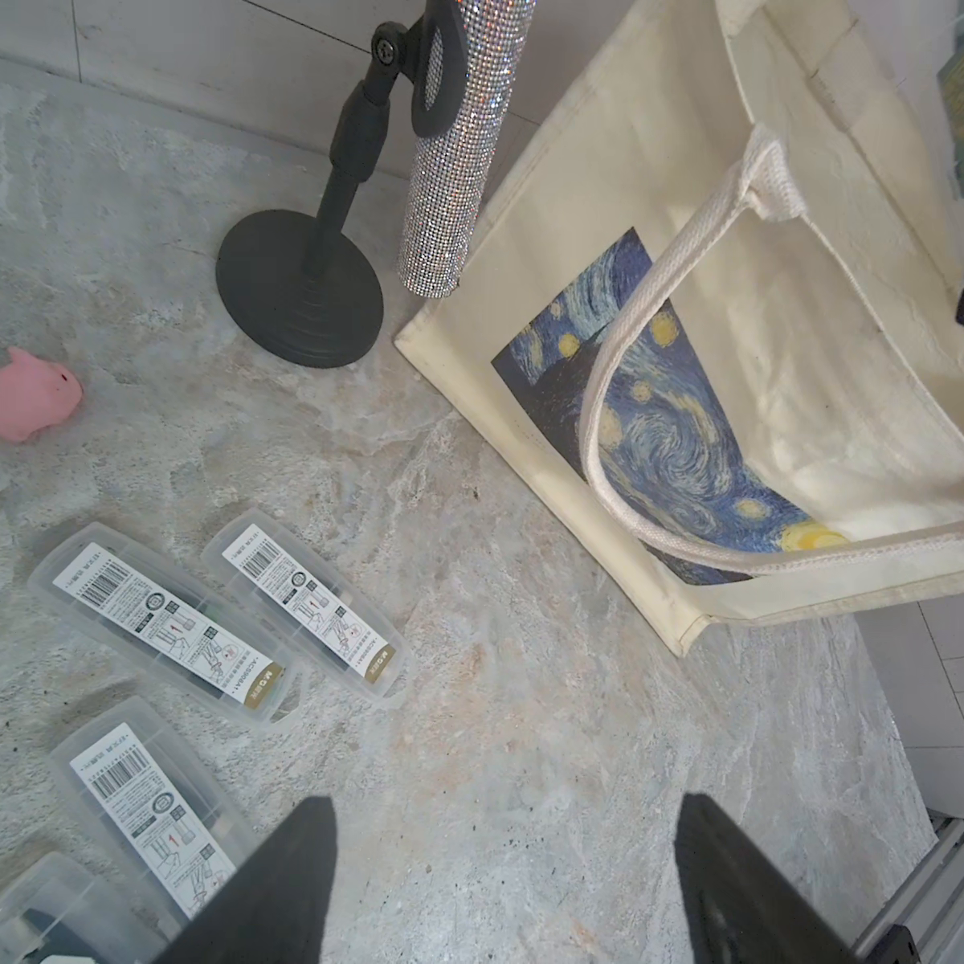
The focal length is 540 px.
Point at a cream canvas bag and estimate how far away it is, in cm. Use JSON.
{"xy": [814, 439], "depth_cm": 25.1}
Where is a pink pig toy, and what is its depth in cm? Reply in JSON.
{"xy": [27, 396], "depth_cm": 26.4}
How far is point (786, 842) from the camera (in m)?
0.478
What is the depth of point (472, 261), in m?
0.343
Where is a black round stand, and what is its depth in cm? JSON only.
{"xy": [311, 309], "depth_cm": 37.0}
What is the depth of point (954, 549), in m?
0.290
